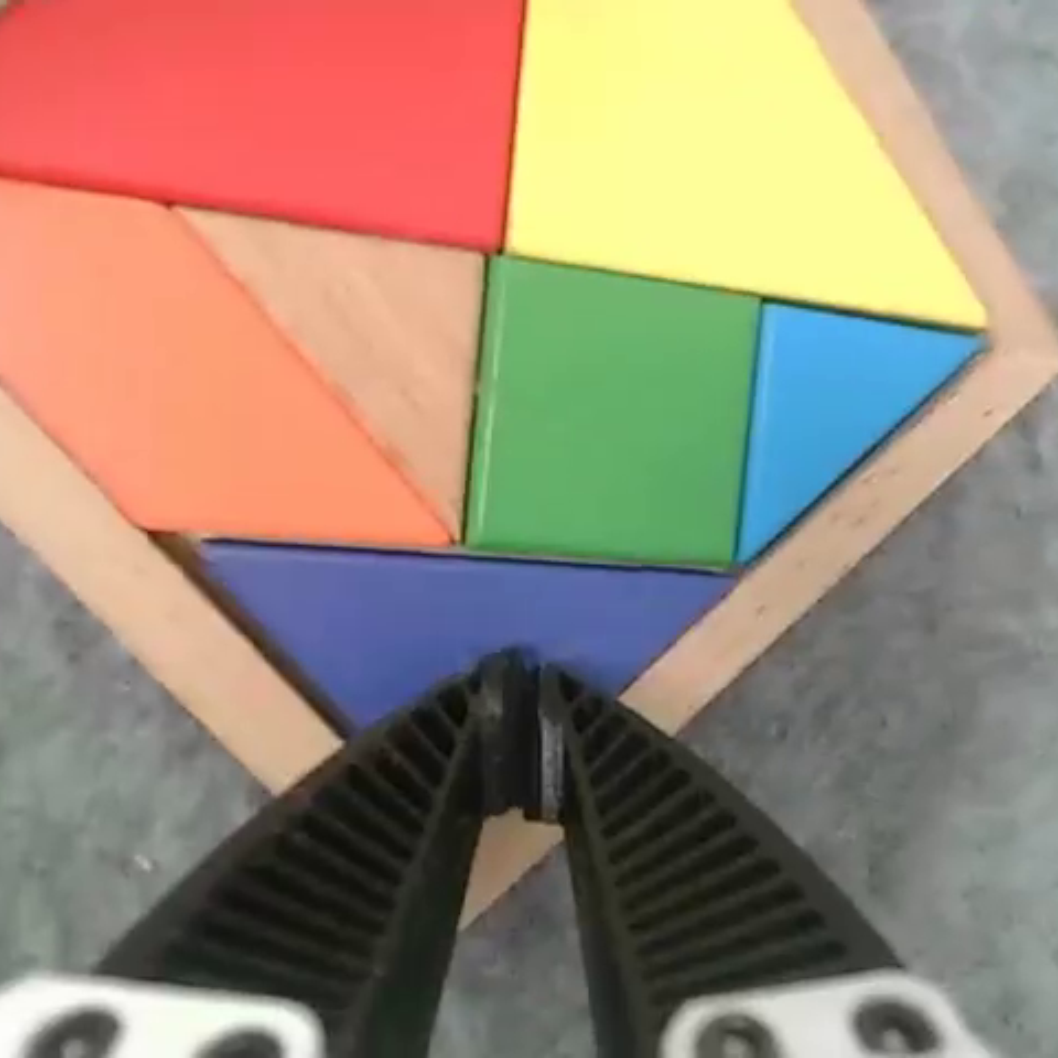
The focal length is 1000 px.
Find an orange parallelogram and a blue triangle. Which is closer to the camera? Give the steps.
Orange parallelogram: at (131, 355), depth ~ 10.8 cm
Blue triangle: at (836, 406), depth ~ 13.2 cm
Depths: 10.8 < 13.2
Closer to the camera: orange parallelogram
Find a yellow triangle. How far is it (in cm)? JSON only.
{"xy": [715, 157], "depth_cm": 12.6}
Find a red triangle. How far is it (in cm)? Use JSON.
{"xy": [239, 100], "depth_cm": 11.1}
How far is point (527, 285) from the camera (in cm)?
12.0
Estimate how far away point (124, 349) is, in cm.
10.8
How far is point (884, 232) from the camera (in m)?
0.133
